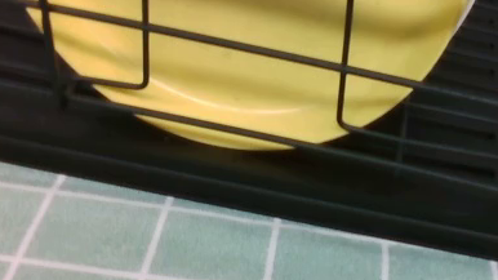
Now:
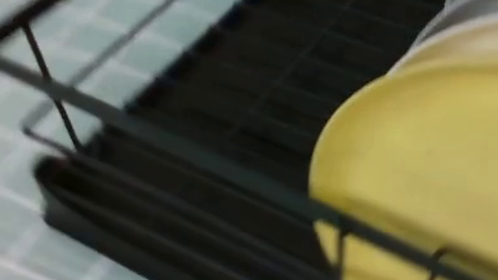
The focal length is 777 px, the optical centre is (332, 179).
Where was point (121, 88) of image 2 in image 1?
out of view
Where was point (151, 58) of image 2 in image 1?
out of view
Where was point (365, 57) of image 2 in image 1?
out of view
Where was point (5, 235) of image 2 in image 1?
out of view
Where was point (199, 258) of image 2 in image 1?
out of view
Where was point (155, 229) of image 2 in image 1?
out of view
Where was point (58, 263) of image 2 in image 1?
out of view
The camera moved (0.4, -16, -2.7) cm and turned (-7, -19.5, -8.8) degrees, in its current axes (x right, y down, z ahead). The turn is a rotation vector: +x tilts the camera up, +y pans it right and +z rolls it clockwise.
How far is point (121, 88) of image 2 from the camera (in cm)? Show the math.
Same point in image 1: out of view, so can't triangulate
Depth ≈ 52.6 cm
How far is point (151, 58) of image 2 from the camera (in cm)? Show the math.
Same point in image 1: out of view, so can't triangulate
Depth ≈ 54.3 cm
